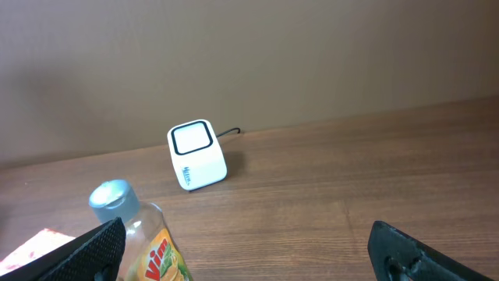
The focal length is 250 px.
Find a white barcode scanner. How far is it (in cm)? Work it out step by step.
Pixel: (199, 166)
Endpoints: (172, 162), (219, 146)
Size in pixels = √((219 - 172)² + (162 - 146)²) = 50 px
Physical size ≈ 8.7 cm
Depth = focal length × physical size / size in pixels = 250 × 8.7 / 50 = 43.5 cm
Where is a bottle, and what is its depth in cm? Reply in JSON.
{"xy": [151, 261], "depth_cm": 20.6}
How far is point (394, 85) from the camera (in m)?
0.564
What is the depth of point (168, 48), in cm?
56.9
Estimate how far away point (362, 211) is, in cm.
33.8
